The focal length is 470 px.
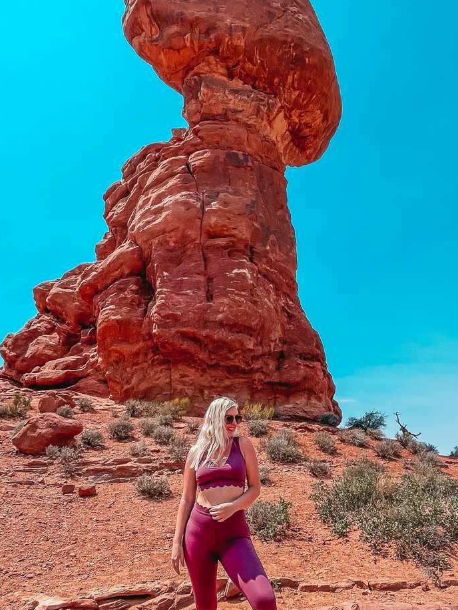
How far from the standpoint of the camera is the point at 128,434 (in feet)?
38.6

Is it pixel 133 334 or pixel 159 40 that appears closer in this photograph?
pixel 133 334

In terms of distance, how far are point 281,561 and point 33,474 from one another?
5.51 meters

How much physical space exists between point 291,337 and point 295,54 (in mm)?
12858

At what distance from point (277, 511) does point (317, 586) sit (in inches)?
71.6

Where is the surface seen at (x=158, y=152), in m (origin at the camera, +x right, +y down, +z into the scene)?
(-3.45, -7.32, 23.25)

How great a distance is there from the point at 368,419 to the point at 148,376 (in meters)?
8.81

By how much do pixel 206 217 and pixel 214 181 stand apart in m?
2.11

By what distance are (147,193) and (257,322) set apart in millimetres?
8132

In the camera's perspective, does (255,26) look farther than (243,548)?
Yes

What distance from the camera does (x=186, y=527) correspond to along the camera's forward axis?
3187mm

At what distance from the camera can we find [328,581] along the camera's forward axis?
5001mm

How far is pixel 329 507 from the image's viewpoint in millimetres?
7174

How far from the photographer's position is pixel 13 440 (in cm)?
1028

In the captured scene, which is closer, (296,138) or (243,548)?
(243,548)

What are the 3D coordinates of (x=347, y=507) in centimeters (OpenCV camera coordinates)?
(189, 323, 725)

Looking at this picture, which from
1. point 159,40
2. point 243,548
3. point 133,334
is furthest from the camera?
point 159,40

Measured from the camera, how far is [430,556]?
556 centimetres

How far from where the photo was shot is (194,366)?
58.7 ft

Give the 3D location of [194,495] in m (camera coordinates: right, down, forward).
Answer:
(-0.25, 1.39, 3.32)

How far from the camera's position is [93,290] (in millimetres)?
21393

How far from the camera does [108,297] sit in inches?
779

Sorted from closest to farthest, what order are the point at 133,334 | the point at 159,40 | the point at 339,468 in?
the point at 339,468, the point at 133,334, the point at 159,40
